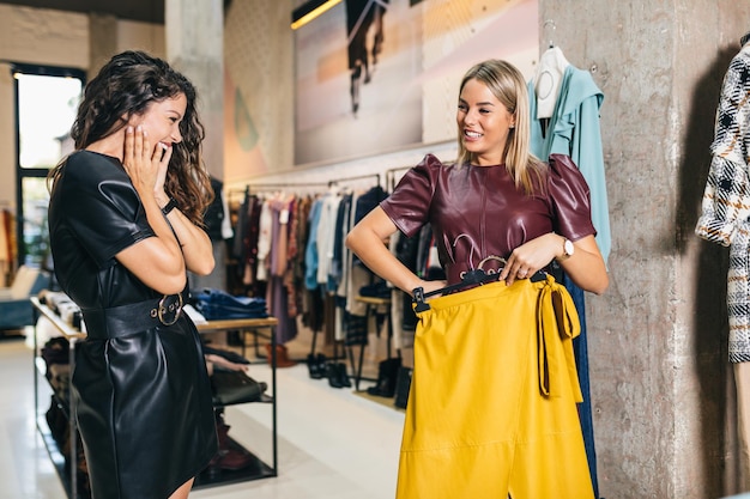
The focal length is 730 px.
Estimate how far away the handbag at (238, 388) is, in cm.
367.2
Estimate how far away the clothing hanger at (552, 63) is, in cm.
277.0
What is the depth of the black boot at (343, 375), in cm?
618.9
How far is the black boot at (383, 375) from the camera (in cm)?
578.1
